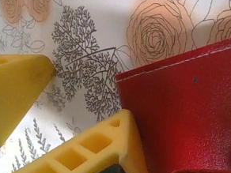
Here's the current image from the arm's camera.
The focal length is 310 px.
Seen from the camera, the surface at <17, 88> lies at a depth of 7.9 in.
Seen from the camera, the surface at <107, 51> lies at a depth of 6.6 in.
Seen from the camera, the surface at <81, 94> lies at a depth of 7.6 in.
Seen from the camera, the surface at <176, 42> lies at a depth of 5.2 in.
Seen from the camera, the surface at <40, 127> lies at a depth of 9.5 in.
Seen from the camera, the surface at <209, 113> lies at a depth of 4.0 in.
